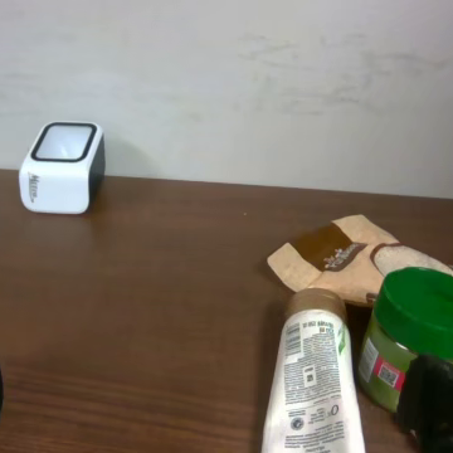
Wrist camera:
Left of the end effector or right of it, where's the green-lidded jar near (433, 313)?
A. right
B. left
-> A
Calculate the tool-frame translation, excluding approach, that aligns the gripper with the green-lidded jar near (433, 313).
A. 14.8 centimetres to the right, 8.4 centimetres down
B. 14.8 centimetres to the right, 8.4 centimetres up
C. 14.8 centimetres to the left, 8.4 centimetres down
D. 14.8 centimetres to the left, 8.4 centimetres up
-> A
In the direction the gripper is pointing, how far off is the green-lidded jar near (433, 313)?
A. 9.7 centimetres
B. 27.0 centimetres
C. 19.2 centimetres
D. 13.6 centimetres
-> D
